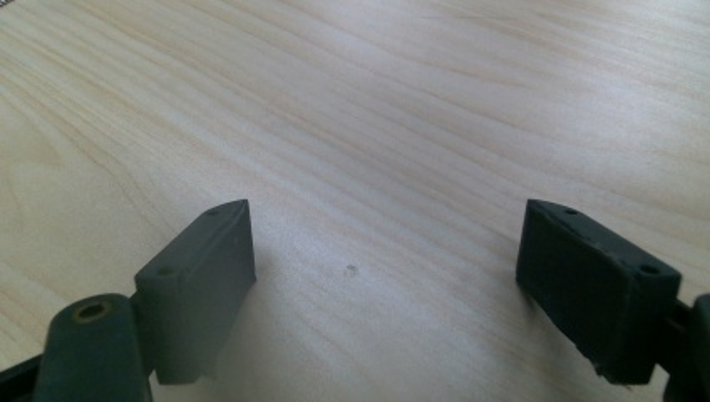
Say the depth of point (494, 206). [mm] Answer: Approx. 114 mm
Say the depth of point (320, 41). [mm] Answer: Approx. 152 mm
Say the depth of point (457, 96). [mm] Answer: Approx. 137 mm
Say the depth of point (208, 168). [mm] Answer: Approx. 121 mm
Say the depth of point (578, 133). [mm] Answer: Approx. 128 mm
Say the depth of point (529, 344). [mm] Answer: Approx. 94 mm
